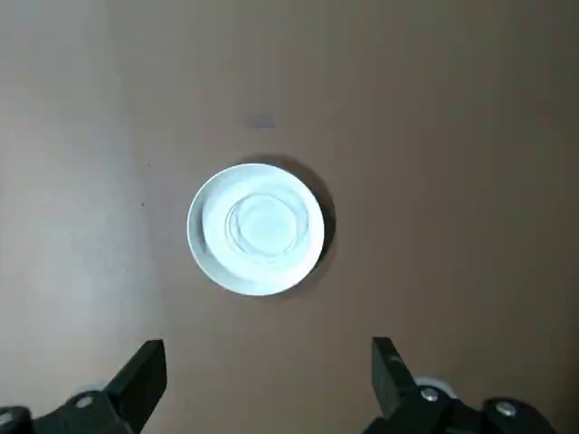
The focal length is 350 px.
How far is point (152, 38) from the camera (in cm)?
43.1
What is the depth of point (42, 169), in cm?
47.5
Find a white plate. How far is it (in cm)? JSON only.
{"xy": [254, 219], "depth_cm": 48.3}
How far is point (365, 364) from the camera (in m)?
0.538
